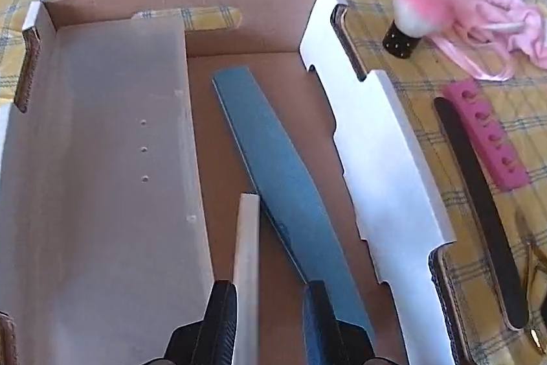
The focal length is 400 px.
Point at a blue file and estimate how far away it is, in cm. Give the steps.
Position in the image: (290, 191)
Edge pixels: (270, 219), (320, 195)
Apparent size = √((320 − 270)² + (219 − 195)²) = 55 px
True size ≈ 2.9 cm
Depth = focal length × true size / apparent size = 400 × 2.9 / 55 = 21.1 cm
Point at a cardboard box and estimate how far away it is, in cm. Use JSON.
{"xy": [375, 139], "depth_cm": 18.9}
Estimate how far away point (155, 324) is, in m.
0.138
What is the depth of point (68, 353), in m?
0.126
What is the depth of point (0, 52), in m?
0.233
